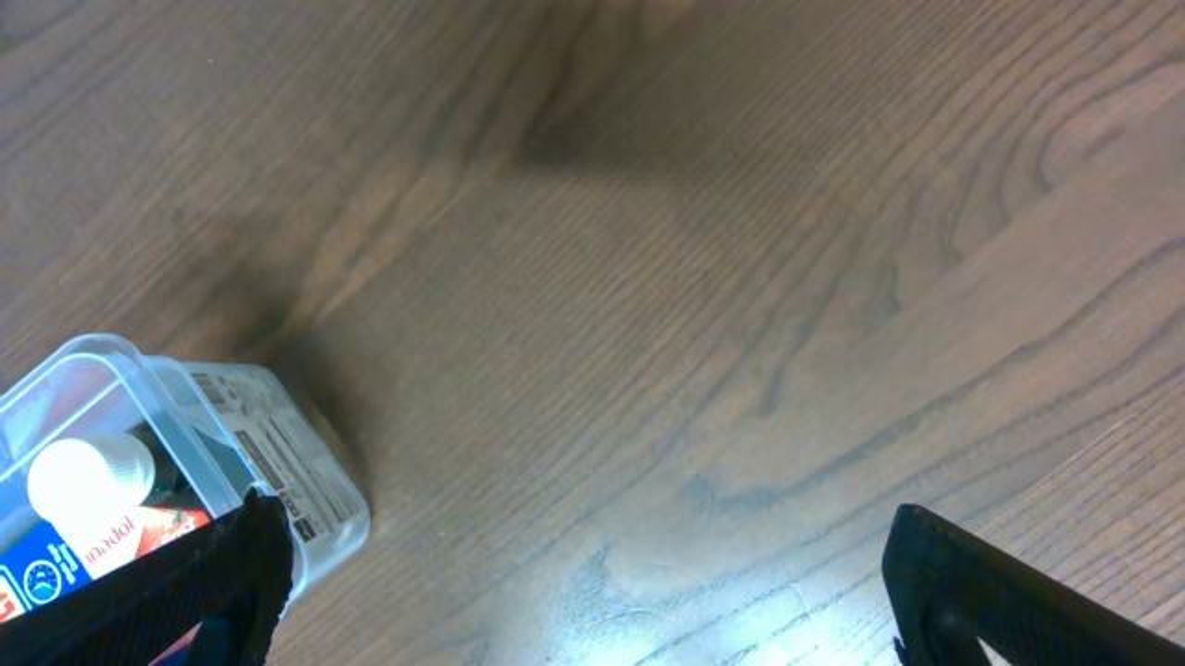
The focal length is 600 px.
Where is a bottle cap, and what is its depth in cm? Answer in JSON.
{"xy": [93, 474], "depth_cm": 19.9}
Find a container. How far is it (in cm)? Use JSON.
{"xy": [219, 413], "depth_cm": 24.4}
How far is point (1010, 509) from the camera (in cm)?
26.9
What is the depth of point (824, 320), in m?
0.280
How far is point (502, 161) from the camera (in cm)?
30.1
